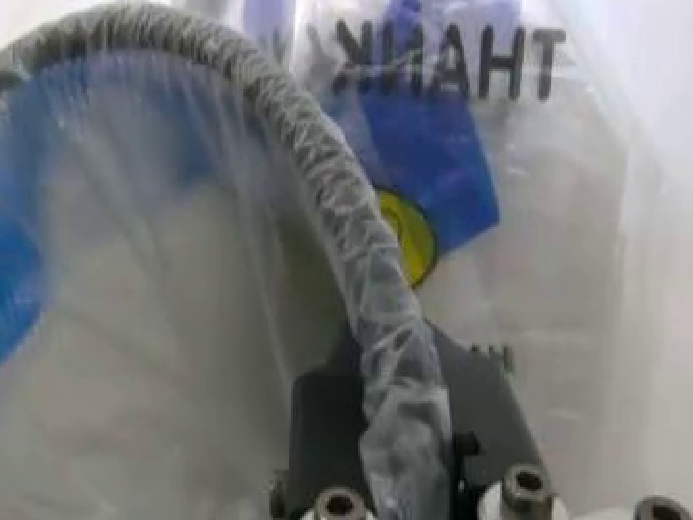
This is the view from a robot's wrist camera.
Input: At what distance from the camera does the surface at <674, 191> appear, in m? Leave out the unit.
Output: 0.397
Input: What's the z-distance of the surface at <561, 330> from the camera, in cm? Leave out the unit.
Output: 40.8
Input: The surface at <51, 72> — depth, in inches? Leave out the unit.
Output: 6.3
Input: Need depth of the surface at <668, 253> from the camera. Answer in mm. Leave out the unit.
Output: 406
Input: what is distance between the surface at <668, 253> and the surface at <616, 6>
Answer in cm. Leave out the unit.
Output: 11.9
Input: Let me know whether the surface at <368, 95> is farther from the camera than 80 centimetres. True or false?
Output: false
